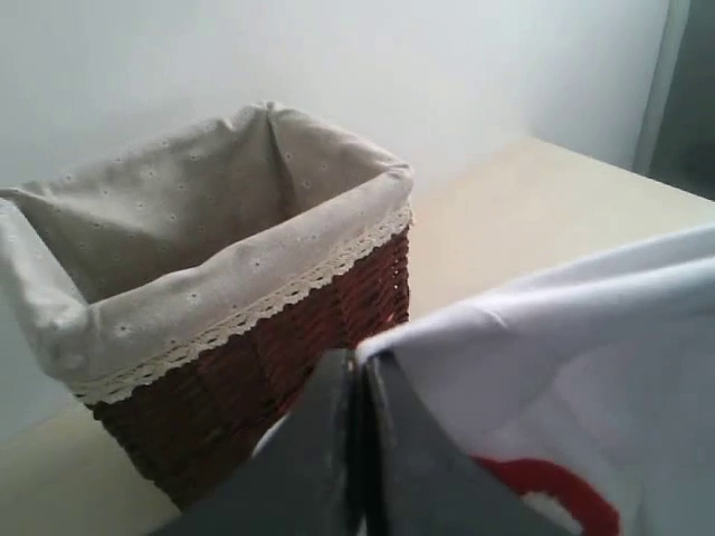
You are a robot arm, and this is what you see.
The estimated depth of the spot at [63, 242] from the camera is 50.7 cm.
The estimated depth of the spot at [558, 26] from the camera is 99.3 cm.
The estimated depth of the spot at [361, 47] from the camera is 74.3 cm.
The estimated depth of the spot at [327, 295] from the camera is 43.8 cm.
The estimated depth of the spot at [479, 188] from the camera is 103.5 cm.
The estimated depth of the spot at [685, 96] from the camera is 133.2 cm.
